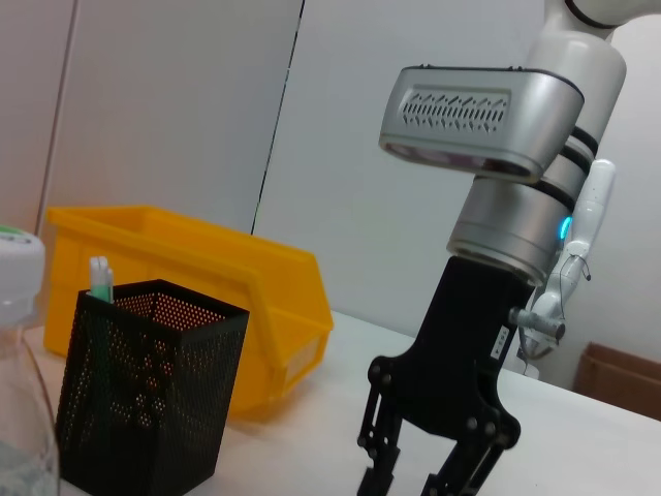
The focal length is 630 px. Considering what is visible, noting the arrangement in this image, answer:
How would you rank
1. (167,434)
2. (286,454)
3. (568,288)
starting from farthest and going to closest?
(568,288) > (286,454) > (167,434)

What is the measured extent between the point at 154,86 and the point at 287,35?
288 mm

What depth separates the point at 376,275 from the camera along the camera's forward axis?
2.904 ft

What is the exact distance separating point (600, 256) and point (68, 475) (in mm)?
2695

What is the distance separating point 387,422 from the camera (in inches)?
13.80

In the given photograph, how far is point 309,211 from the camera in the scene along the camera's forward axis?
91.3 centimetres

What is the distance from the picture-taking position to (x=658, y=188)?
259.3 cm

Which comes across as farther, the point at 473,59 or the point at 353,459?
the point at 473,59

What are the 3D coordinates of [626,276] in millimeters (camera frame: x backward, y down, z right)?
(-2681, 107, 1277)

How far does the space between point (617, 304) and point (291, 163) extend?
2.234 meters

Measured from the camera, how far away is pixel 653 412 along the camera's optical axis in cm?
236.0

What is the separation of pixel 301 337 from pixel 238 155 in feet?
1.189

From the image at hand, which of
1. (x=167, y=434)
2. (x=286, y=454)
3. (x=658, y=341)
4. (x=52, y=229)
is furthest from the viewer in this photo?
(x=658, y=341)

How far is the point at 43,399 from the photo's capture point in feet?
0.560

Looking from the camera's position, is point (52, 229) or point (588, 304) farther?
point (588, 304)

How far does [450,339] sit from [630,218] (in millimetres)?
2616

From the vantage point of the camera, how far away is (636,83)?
8.401 ft

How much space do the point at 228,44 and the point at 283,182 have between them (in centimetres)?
22.8

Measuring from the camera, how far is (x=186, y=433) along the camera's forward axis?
0.356 m

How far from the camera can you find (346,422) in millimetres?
533

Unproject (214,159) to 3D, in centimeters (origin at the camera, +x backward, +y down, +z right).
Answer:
(-80.1, -11.6, -13.9)

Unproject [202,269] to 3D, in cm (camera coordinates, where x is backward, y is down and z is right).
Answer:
(-46.4, 1.3, -8.9)

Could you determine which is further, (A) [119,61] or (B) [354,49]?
(B) [354,49]
